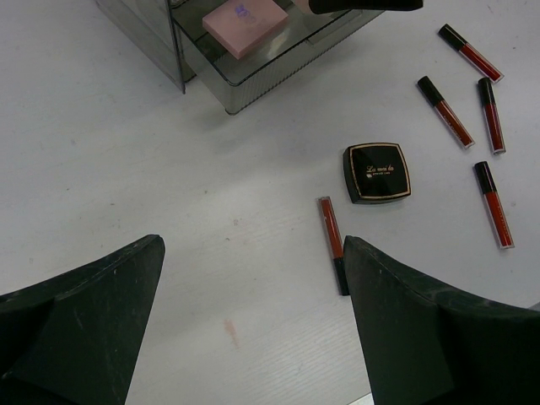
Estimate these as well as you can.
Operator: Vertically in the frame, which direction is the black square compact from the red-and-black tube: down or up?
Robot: Up
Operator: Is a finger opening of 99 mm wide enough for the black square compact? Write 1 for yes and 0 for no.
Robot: 1
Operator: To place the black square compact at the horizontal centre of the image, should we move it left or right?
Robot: Left
